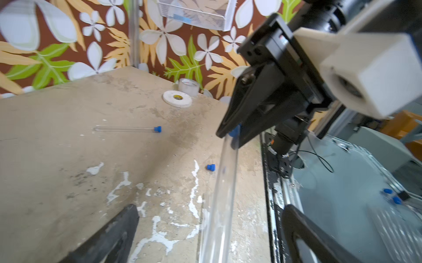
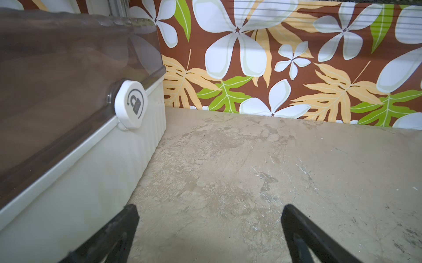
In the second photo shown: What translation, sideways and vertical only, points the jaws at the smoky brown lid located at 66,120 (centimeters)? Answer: Shift 11 cm left and 4 cm up.
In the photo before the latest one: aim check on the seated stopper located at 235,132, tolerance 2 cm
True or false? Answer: false
